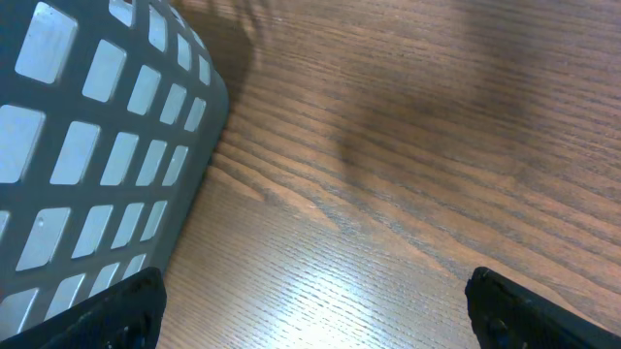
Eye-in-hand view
The spot at pixel (214, 43) has a depth from the camera of 24.6 centimetres.
The estimated depth of the spot at pixel (282, 322) from the camera is 21.4 centimetres.
Straight-line distance, the spot at pixel (214, 43) to the spot at pixel (282, 322): 21.4 centimetres.
